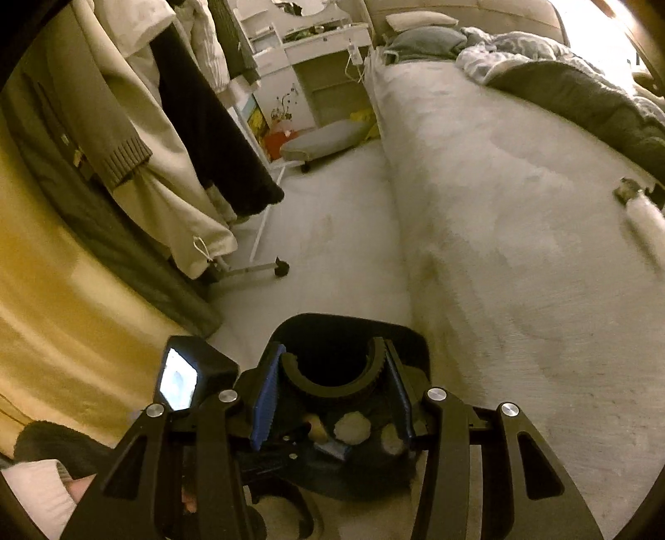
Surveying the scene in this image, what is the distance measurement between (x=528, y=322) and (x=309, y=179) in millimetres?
1148

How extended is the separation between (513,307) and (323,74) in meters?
1.693

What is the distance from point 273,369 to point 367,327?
22.9 centimetres

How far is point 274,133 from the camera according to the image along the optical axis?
53.15 inches

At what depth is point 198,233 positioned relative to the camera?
44.7cm

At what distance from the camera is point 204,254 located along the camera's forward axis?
0.462 metres

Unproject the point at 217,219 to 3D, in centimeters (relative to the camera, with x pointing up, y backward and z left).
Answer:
(12.8, -50.5, 24.8)

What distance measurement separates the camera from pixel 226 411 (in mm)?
64

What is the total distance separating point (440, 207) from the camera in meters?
0.224

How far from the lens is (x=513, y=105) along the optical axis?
26.9 cm

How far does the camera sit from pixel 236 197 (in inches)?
20.44

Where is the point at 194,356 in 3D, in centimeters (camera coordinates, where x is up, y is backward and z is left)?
(-5.4, -15.4, 9.7)

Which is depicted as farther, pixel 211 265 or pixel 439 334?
pixel 211 265

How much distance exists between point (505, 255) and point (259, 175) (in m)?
0.483

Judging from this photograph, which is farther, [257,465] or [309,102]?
[309,102]

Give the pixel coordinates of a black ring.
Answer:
(333, 391)

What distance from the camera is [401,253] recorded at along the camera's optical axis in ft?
2.319

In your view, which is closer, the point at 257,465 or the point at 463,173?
the point at 257,465
